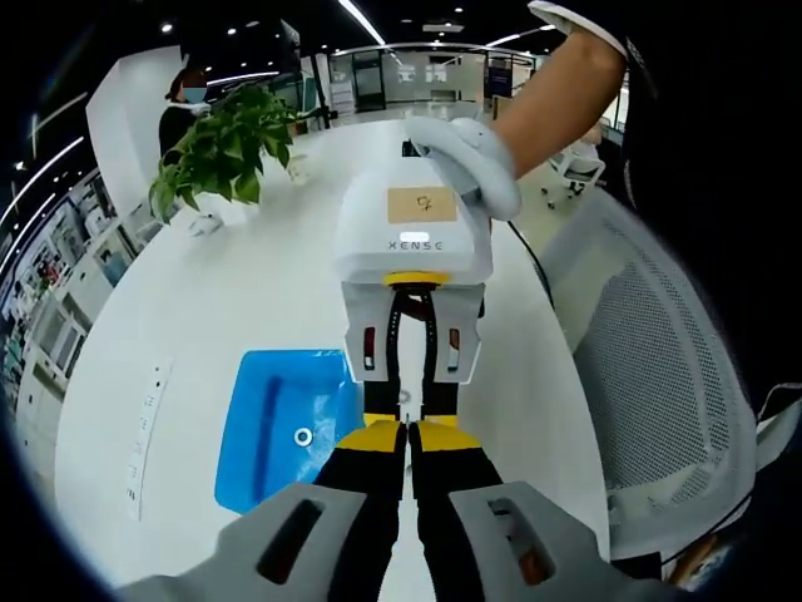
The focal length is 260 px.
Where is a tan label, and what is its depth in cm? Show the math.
Location: (427, 203)
Endpoints: (387, 205), (455, 203)
Size in the image = √((455 - 387)² + (205 - 203)²) = 68 px
Actual size ≈ 2.5 cm
Depth = focal length × actual size / size in the image = 260 × 2.5 / 68 = 9.6 cm
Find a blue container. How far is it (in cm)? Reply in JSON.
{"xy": [288, 391], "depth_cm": 26.2}
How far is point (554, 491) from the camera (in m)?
0.170
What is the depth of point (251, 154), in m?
0.414
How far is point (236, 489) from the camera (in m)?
0.160
